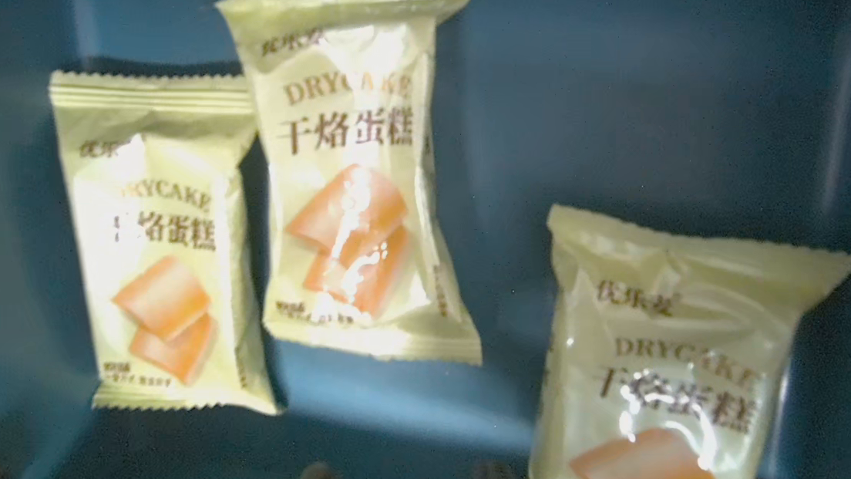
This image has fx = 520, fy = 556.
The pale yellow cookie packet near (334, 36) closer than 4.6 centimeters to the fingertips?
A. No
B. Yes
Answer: A
